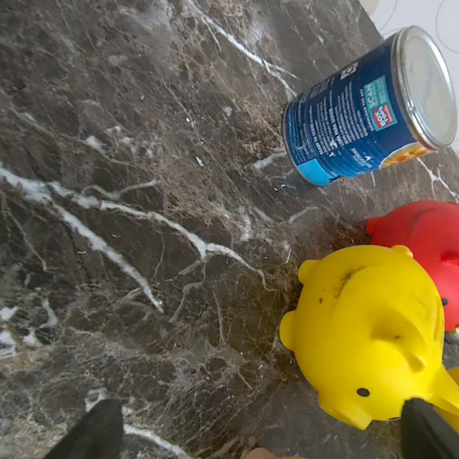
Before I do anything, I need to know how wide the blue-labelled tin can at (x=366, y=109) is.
7.6 centimeters
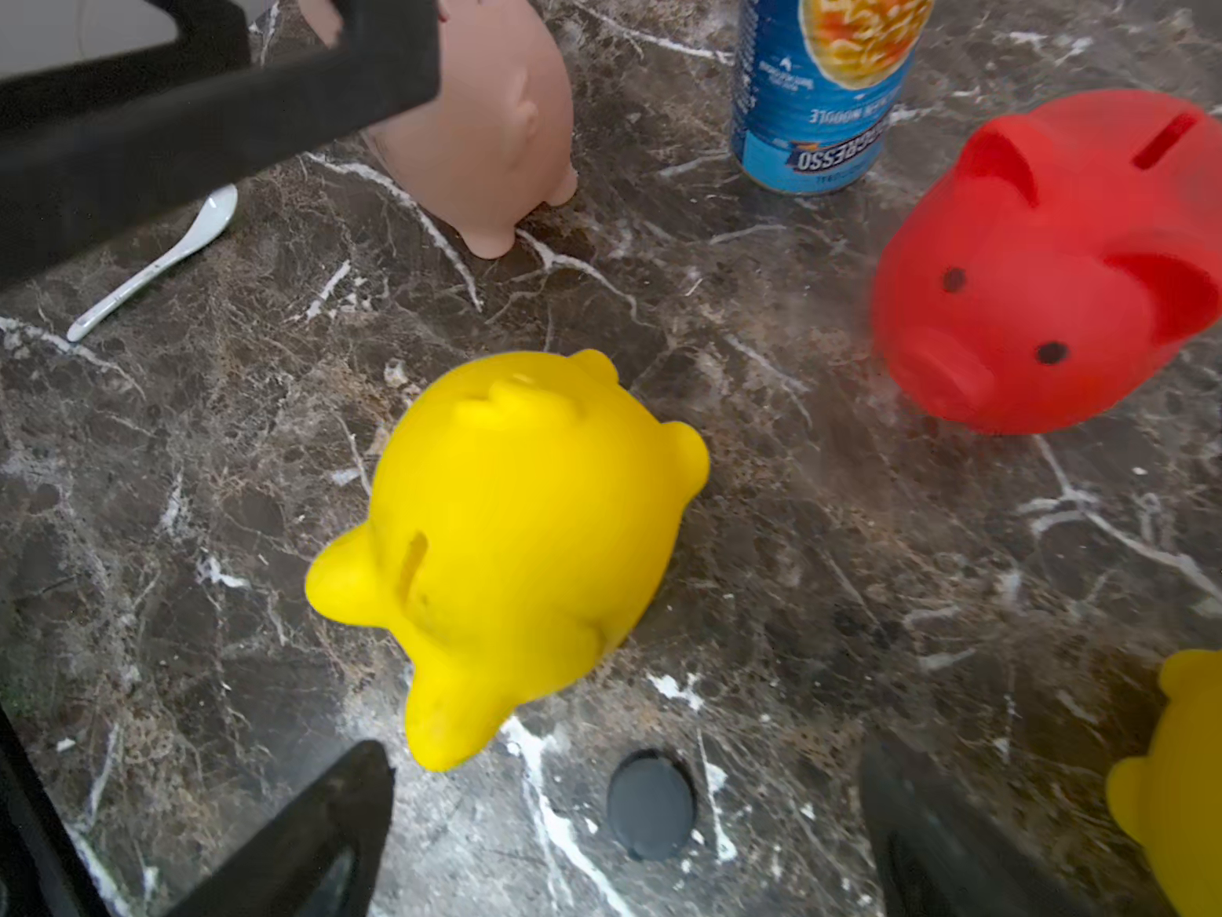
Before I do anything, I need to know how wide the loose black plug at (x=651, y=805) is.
3.6 centimeters
